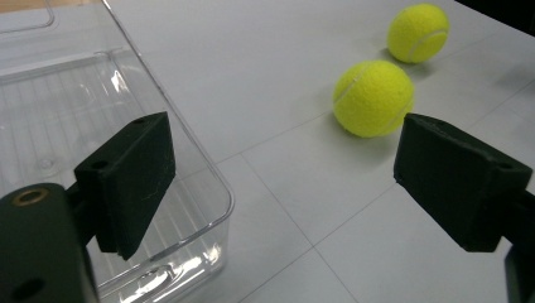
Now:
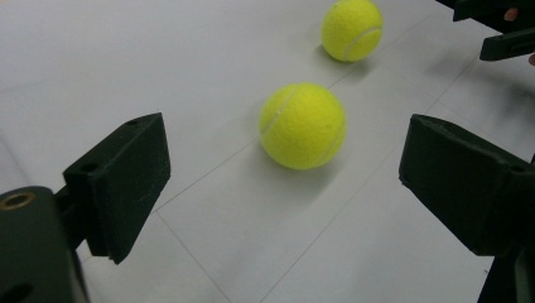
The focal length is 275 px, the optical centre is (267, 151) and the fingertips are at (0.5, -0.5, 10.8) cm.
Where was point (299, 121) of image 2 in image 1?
[374, 86]
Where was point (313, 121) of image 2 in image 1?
[387, 87]
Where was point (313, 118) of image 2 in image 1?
[387, 84]
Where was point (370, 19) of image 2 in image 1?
[437, 22]
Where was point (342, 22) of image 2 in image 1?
[410, 23]
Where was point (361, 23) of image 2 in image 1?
[428, 25]
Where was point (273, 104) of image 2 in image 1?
[350, 73]
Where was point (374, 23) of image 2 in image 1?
[440, 26]
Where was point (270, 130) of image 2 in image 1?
[346, 95]
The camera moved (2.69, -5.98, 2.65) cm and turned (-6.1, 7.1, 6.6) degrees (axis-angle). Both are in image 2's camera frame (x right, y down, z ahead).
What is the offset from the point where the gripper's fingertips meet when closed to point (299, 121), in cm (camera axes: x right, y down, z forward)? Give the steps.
Match in image 1: (374, 86)
Lens distortion: small
Corrected for the turn = (374, 86) rotated by (6.1, -7.1, -6.6) degrees = (330, 47)
Disparity in y = 47 - 121 = -74 px
Pixels from centre = 47 - 151 = -104 px
Depth = (focal length × move down - pixels from centre × move ahead) / disparity = (275 × (-5.98) - (-104) × 2.65) / (-74) = (-1644.5 - (-275.6)) / (-74) = -1368.9 / (-74) = 18.5 cm
Right of the camera = (x - centre x) × depth / focal length = (299 - 267) × 18.5 / 275 = 2.2 cm
Down from the camera = (y - centre y) × depth / focal length = (121 - 151) × 18.5 / 275 = -2.0 cm
From the fingertips = (right, down, depth) - fingertips = (2.2, -2.0, 18.5) - (0.5, -0.5, 10.8) = (1.7, -1.5, 7.7) cm
Between the fingers? no
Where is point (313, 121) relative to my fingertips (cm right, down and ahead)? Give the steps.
Match in image 1: (387, 87)
Lens distortion: small
Corrected for the turn = (387, 87) rotated by (6.1, -7.1, -6.6) degrees = (342, 47)
Disparity in y = 47 - 121 = -74 px
Pixels from centre = 47 - 151 = -104 px
Depth = (focal length × move down - pixels from centre × move ahead) / disparity = (275 × (-5.98) - (-104) × 2.65) / (-74) = (-1644.5 - (-275.6)) / (-74) = -1368.9 / (-74) = 18.5 cm
Right of the camera = (x - centre x) × depth / focal length = (313 - 267) × 18.5 / 275 = 3.1 cm
Down from the camera = (y - centre y) × depth / focal length = (121 - 151) × 18.5 / 275 = -2.0 cm
From the fingertips = (right, down, depth) - fingertips = (3.1, -2.0, 18.5) - (0.5, -0.5, 10.8) = (2.6, -1.5, 7.7) cm
Between the fingers? no
